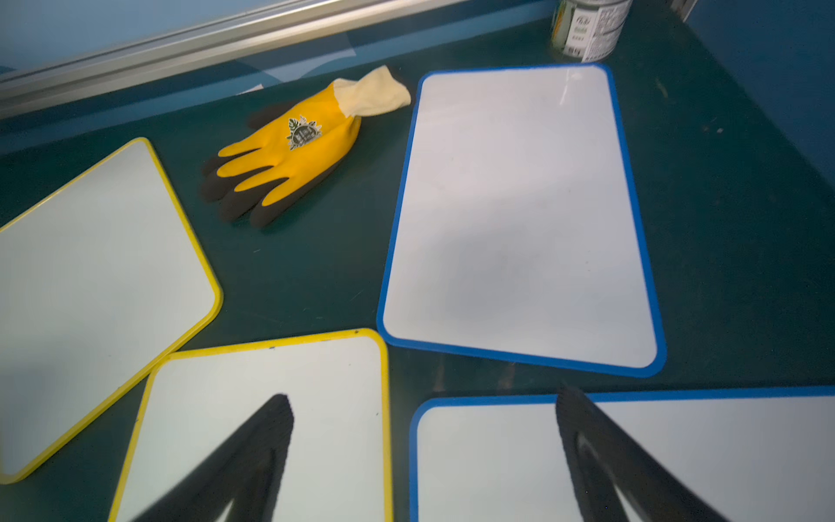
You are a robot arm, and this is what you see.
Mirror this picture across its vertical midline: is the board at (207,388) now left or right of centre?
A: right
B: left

A

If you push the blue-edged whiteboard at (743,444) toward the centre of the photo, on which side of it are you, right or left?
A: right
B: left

A

